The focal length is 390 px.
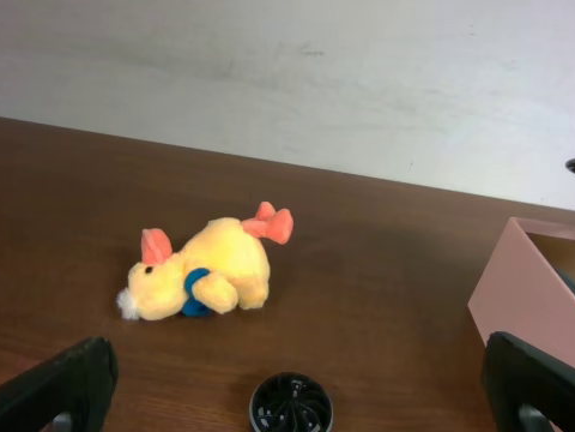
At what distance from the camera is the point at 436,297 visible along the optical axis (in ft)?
1.253

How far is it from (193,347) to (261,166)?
0.349 meters

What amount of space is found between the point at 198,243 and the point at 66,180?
10.59 inches

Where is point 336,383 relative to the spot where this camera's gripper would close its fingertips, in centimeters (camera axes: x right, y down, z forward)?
(3.3, 8.9, 18.9)

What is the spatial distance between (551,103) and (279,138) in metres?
0.393

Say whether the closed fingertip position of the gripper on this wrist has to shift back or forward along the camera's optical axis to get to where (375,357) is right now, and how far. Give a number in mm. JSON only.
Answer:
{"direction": "forward", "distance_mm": 214}

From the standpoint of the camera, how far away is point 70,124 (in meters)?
0.629

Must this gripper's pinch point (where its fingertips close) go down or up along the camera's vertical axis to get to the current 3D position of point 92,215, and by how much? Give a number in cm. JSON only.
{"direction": "up", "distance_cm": 3.5}

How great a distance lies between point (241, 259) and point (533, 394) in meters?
0.252

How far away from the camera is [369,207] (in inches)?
20.83

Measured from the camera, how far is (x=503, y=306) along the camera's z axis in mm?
316

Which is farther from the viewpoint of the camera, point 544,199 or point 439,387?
point 544,199

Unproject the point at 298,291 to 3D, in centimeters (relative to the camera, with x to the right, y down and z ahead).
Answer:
(1.1, 7.1, 36.7)

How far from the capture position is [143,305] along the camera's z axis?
0.997ft

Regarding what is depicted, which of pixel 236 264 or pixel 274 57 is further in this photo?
pixel 274 57

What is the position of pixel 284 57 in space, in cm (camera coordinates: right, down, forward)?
(-0.4, -22.0, 54.1)

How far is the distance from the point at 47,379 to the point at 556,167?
0.684m

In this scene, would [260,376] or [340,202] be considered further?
[340,202]

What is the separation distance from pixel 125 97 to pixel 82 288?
36.2cm

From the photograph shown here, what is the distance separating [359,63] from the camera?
0.533 meters

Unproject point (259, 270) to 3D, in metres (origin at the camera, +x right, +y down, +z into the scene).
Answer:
(-0.023, 0.045, 0.319)

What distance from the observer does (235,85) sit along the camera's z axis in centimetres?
56.8

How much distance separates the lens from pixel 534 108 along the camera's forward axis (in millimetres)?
537

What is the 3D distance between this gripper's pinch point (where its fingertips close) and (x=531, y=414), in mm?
52

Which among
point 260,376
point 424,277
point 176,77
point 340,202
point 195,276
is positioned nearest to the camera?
point 260,376

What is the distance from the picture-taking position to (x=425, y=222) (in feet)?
1.680

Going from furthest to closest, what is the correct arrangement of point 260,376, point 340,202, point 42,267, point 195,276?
1. point 340,202
2. point 42,267
3. point 195,276
4. point 260,376
